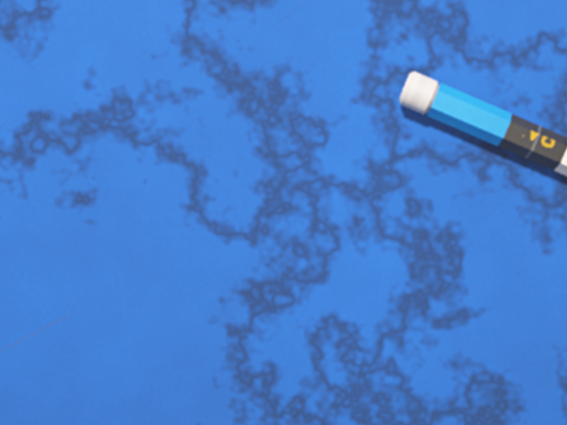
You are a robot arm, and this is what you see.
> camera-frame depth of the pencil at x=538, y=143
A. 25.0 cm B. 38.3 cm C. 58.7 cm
A.
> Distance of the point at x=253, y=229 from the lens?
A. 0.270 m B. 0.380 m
A.
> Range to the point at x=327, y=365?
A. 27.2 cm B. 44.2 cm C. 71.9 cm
A.
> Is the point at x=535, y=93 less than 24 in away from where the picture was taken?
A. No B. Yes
B.
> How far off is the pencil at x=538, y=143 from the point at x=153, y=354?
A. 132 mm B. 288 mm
A.
